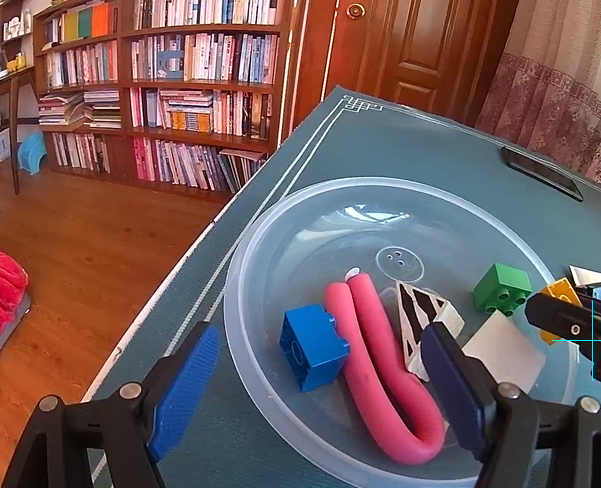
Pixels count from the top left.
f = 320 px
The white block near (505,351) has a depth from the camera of 14.0 cm.
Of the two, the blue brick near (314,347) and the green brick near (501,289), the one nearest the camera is the blue brick.
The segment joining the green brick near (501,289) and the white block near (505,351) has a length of 4.9 cm.
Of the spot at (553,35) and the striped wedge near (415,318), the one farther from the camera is the spot at (553,35).
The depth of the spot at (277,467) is 11.8 cm.
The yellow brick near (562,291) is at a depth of 13.9 cm.
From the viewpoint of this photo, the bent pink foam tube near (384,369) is 14.8 cm away.
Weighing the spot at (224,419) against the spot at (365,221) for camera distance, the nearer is the spot at (224,419).
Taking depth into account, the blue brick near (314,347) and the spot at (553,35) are 101.5 cm apart.
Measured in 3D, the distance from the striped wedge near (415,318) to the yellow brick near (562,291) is 9.7 cm.
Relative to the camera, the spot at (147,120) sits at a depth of 133.1 cm.
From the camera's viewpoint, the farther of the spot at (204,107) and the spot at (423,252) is the spot at (204,107).
